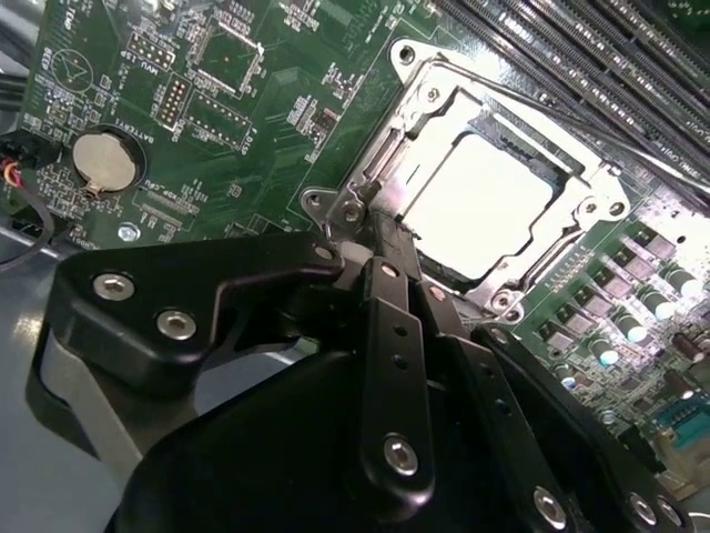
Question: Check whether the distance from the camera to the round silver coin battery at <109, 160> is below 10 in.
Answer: yep

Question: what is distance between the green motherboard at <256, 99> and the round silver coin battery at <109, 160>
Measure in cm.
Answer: 5.3 cm

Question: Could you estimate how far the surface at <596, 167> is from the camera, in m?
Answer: 0.152 m

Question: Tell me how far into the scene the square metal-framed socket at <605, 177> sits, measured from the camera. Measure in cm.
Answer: 15.3 cm

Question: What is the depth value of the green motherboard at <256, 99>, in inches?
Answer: 5.6 in

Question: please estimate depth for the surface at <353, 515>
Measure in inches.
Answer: 2.3 in

